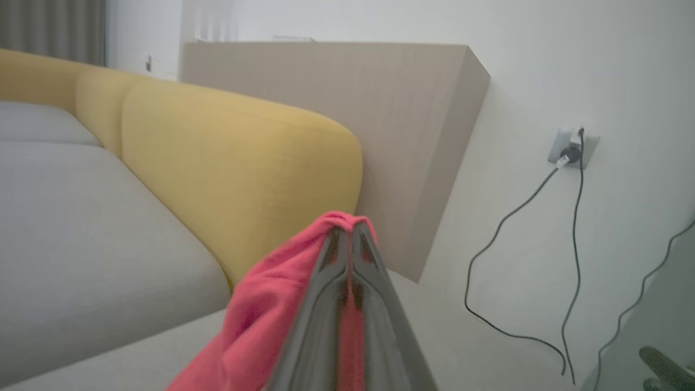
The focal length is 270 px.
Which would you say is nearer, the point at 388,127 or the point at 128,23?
the point at 388,127

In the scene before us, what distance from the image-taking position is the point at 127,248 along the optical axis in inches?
19.49

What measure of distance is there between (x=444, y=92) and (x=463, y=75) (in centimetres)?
6.3

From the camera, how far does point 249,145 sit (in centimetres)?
55.4

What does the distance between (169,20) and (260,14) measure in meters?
0.556

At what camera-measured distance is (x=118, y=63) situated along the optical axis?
2.138 m

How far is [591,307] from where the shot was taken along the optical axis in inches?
27.20

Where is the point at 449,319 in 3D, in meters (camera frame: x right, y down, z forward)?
(0.195, 0.215, 0.506)

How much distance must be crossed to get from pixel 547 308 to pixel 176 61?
2.007 m

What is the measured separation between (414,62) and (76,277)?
0.794m

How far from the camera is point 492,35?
0.764 m

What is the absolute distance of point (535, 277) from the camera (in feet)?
2.514

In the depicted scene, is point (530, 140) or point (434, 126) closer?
point (434, 126)

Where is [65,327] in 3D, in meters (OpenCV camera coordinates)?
(-0.403, 0.172, 0.354)

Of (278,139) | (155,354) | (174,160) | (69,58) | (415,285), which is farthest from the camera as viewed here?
(69,58)

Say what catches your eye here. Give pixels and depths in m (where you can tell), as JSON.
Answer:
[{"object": "wood panel", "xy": [380, 108], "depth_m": 0.710}, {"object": "garment", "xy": [260, 321]}]

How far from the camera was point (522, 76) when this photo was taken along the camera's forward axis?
2.409 feet

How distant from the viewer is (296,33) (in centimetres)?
122.8
